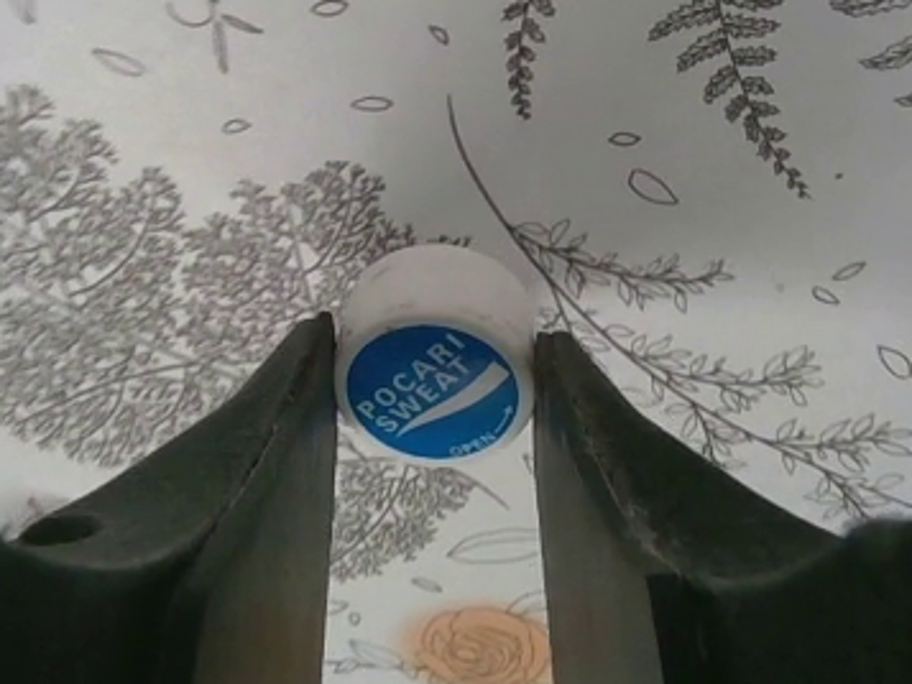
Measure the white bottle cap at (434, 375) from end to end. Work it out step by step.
Real size: about 3.1 cm
Edges: (432, 461), (438, 246)
Apparent size = sqrt((438 - 432)^2 + (461 - 246)^2) = 215 px
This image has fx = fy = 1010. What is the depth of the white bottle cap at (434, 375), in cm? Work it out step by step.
Depth = focal length * real size / apparent size = 1010 * 3.1 / 215 = 14.6 cm
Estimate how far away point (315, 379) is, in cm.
12.2
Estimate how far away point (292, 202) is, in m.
0.16
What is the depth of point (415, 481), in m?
0.18
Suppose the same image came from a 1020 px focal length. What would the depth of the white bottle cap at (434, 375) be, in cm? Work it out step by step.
Depth = focal length * real size / apparent size = 1020 * 3.1 / 215 = 14.7 cm
